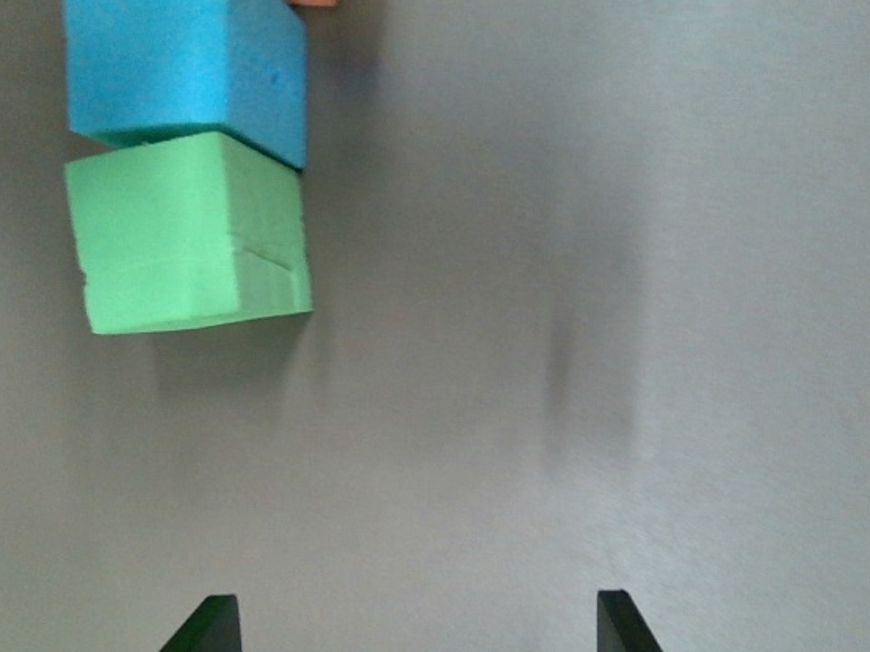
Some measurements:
Question: If the camera pans left, does the blue block @ (185,71) leave the frame earlier or later than whatever is at the centre right now?
Answer: later

Question: Would the green block @ (188,231) be on the right or left hand side of a person looking over the camera's shoulder?
Answer: left

Question: If the gripper visits the blue block @ (185,71) and then comes home, is the homeward part of the trip rightward as seen from the wrist camera?
Answer: yes

